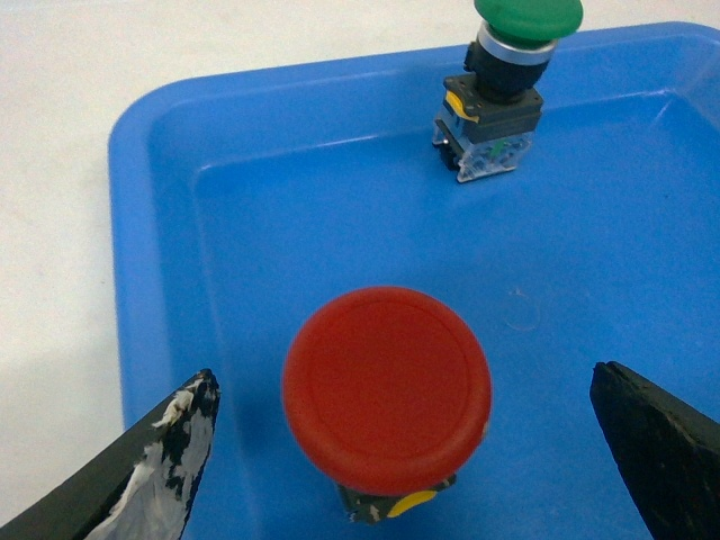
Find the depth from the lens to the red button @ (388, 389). 0.080 metres.
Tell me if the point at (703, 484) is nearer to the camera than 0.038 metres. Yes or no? No.
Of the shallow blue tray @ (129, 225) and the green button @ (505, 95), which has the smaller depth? The shallow blue tray.
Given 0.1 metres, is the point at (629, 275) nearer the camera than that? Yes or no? No.
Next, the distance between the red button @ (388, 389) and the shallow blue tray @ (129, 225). 0.113 metres.
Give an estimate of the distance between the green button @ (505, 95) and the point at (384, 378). 0.142 metres.
